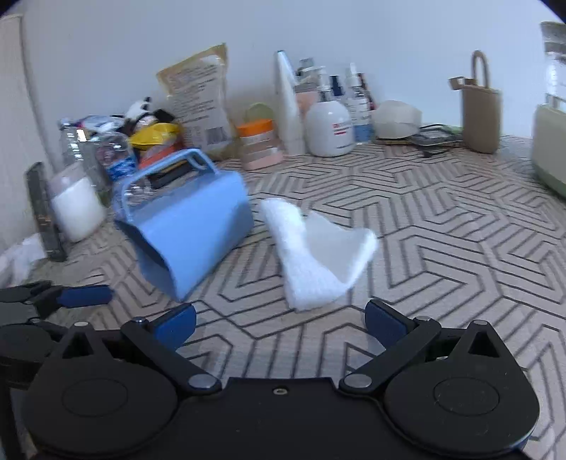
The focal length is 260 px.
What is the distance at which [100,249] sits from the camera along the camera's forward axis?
311 millimetres

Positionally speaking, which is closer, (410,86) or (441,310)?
(441,310)

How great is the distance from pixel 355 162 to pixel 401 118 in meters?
0.115

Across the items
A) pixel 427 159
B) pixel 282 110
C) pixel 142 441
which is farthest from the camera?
pixel 282 110

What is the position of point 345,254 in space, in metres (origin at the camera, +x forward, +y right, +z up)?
(0.173, 0.044, -0.005)

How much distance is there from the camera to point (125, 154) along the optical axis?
1.280 feet

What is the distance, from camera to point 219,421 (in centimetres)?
4.4

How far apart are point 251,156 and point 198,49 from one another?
1.188ft

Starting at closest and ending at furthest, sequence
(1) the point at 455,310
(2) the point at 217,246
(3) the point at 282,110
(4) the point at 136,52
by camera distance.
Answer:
(1) the point at 455,310
(2) the point at 217,246
(3) the point at 282,110
(4) the point at 136,52

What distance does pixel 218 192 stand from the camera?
21.0cm

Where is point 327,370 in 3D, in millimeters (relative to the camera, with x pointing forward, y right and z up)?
(129, 26, -66)

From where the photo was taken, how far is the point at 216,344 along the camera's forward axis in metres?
0.158

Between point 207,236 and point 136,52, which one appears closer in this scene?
point 207,236

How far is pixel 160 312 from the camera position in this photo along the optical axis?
0.191 m

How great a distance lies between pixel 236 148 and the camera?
1.555ft

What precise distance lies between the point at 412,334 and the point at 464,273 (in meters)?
0.118

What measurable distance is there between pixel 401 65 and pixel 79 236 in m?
0.670

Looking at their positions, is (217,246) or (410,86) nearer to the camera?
(217,246)

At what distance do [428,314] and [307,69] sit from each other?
357 millimetres

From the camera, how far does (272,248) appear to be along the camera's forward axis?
0.228 meters

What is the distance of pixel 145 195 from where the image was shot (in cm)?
43.5

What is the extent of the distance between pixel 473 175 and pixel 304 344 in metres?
0.297

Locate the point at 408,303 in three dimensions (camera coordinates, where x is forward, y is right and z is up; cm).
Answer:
(15.0, 8.1, -3.6)
